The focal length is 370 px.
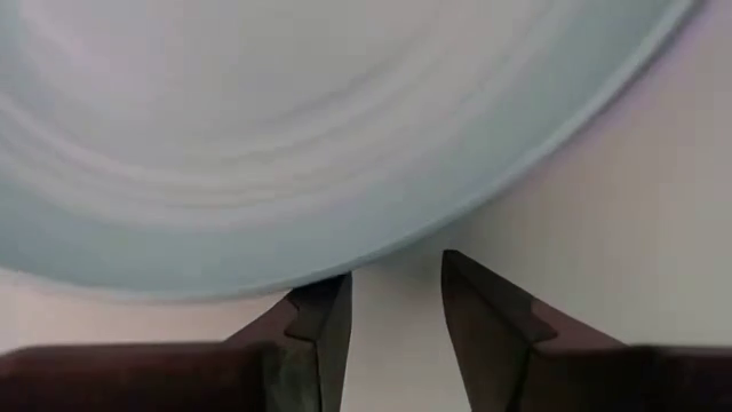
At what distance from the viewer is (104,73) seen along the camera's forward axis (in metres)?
0.12

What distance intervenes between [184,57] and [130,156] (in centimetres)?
3.8

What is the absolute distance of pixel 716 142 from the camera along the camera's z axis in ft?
0.36

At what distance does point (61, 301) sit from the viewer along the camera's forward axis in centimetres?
14.2

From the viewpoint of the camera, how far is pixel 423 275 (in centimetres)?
12.5

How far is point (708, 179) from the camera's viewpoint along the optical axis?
112mm

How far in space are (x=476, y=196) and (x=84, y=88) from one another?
0.438 feet

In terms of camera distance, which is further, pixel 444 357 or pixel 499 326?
pixel 444 357

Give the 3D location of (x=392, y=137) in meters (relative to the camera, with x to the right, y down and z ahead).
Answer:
(0.008, -0.021, 0.114)

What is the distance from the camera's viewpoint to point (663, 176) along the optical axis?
0.11m

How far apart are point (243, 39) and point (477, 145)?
0.257 feet

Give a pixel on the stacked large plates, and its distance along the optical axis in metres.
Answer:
[342,266], 0.091 metres

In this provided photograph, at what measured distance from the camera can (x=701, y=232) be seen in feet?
0.38

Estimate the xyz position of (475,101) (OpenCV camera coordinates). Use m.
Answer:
(0.032, -0.031, 0.110)

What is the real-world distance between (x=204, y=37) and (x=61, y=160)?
0.07 meters

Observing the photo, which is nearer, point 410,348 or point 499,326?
point 499,326

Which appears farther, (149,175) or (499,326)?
(149,175)

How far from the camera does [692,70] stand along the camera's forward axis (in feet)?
0.35
